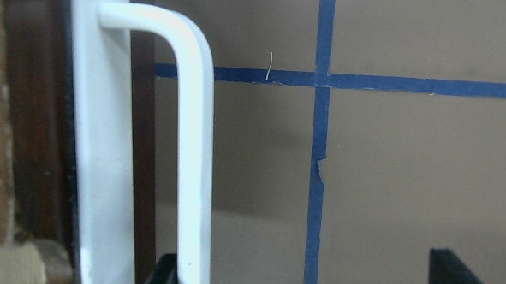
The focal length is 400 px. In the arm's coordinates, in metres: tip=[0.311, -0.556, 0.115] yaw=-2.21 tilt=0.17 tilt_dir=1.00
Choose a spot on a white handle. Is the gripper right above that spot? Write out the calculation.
White handle: pixel (104, 13)
Where the gripper would land: (323, 180)
Error right in the picture ≈ -0.061 m
Error up in the picture ≈ 0.095 m
Picture right, in the arm's axes = (cos(yaw), sin(yaw)) = (cos(-2.21), sin(-2.21)) = (-0.597, -0.803)
Picture up, in the arm's axes = (-sin(yaw), cos(yaw)) = (0.803, -0.597)
Move = error right * picture right + error up * picture up = -0.061 * (-0.597, -0.803) + 0.095 * (0.803, -0.597) = (0.113, -0.008) m
Target = tip + move = (0.311, -0.556) + (0.113, -0.008) = (0.424, -0.564) m
Length of the move = sqrt(0.113^2 + (-0.008)^2) = 0.113 m
Lined up (within 0.02 m)? 0.113 >= 0.02, so no
